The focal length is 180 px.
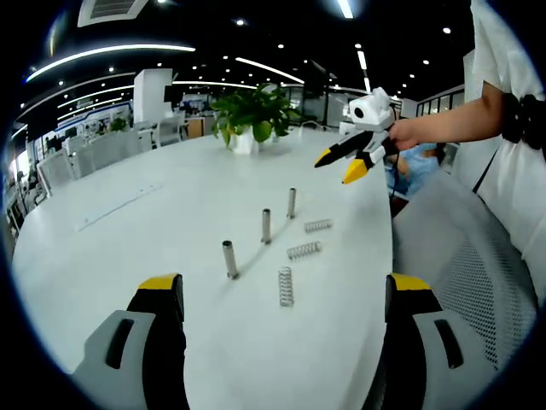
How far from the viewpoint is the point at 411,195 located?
854mm

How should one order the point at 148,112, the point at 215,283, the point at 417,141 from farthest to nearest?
the point at 148,112, the point at 417,141, the point at 215,283

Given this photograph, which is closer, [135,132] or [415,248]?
[415,248]

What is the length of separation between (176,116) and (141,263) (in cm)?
327.9

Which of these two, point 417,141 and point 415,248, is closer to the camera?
point 415,248

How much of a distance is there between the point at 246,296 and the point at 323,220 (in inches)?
8.02

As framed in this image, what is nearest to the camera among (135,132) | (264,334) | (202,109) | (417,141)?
(264,334)

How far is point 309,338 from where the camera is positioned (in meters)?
0.145

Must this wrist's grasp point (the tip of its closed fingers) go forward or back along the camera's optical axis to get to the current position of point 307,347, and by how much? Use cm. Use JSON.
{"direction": "forward", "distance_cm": 2.0}

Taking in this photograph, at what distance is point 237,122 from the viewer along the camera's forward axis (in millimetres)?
634

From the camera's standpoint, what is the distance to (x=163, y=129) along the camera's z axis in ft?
7.957

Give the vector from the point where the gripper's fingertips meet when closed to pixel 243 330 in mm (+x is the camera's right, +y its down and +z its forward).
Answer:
(-41, 79, 34)

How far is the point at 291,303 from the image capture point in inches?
7.29

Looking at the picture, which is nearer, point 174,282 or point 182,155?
point 174,282

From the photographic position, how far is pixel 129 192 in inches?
15.35

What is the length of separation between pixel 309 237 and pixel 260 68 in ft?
20.974

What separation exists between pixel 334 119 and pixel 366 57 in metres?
2.412

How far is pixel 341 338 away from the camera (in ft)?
0.465

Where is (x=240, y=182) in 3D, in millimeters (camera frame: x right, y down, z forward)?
(-106, -46, 476)

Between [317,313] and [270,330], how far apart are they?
0.189ft

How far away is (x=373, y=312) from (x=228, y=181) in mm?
446

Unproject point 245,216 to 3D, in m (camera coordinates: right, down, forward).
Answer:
(-0.066, 0.032, 0.338)

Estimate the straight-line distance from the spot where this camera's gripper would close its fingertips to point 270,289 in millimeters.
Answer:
102

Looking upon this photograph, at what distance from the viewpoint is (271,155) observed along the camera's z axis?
739 mm

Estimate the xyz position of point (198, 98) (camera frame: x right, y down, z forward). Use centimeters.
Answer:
(-282.5, -350.1, 509.5)

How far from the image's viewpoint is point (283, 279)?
8.54 inches

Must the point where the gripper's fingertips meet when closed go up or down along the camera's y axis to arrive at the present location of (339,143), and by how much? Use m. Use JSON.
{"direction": "up", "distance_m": 0.178}
